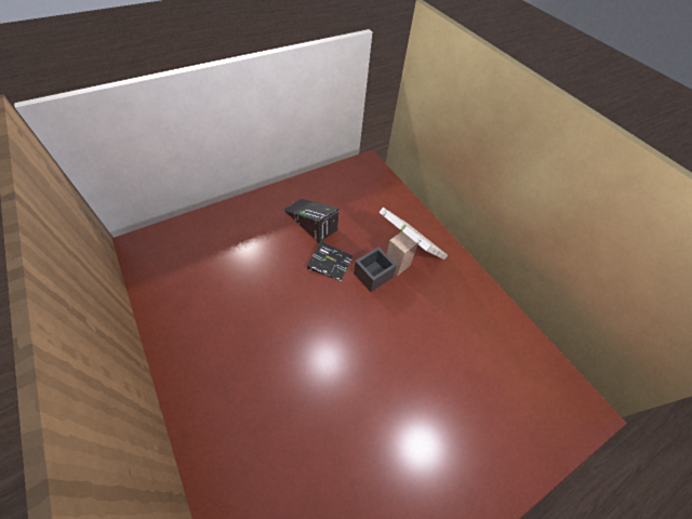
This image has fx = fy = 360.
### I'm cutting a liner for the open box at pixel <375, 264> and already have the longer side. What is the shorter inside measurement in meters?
0.066 meters

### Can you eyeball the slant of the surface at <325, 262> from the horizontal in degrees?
9 deg

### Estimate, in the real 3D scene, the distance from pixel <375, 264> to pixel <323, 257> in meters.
0.163 meters

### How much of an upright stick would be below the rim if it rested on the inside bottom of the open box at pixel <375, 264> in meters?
0.061 meters

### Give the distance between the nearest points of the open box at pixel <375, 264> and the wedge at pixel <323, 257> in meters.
0.025 meters

